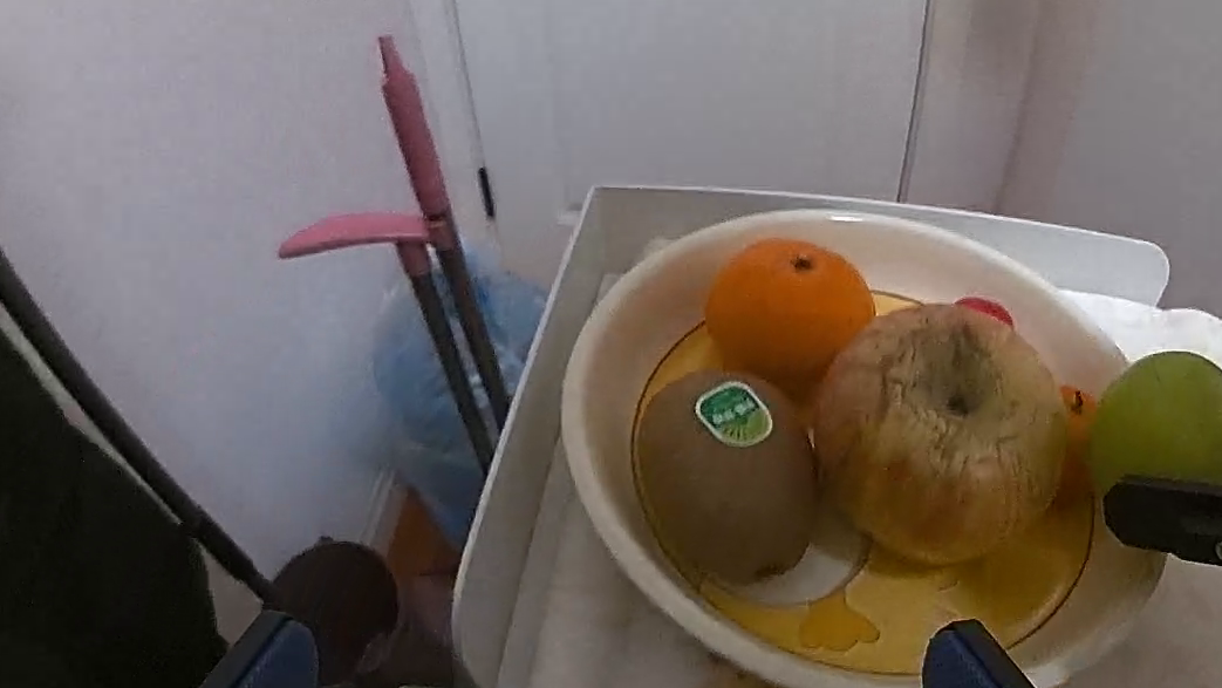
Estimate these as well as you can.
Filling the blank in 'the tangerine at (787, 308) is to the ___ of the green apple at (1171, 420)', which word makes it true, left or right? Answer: Left
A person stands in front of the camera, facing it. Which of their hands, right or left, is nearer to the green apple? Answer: Left
